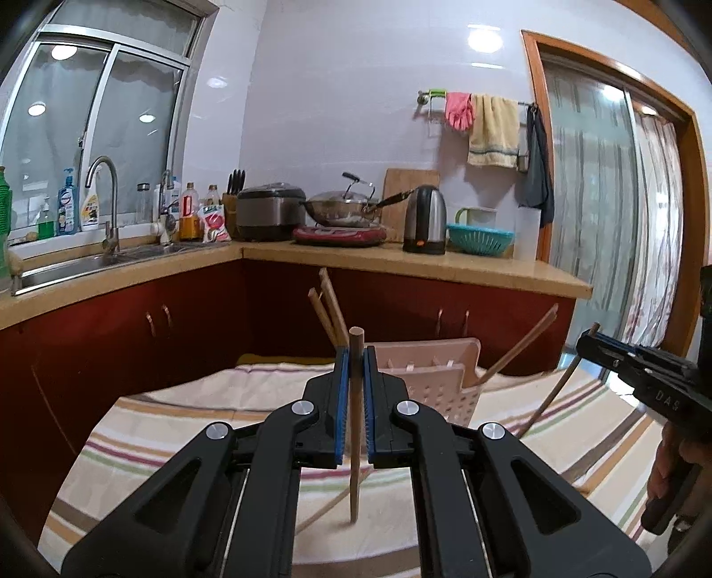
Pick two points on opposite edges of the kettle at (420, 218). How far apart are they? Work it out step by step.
Real size ≈ 13.5 cm
Endpoints: (405, 217), (446, 221)
Size in pixels = sqrt((446 - 405)^2 + (221 - 217)^2) = 41 px
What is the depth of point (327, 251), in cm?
82.0
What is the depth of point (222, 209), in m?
1.096
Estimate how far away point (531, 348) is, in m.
0.665
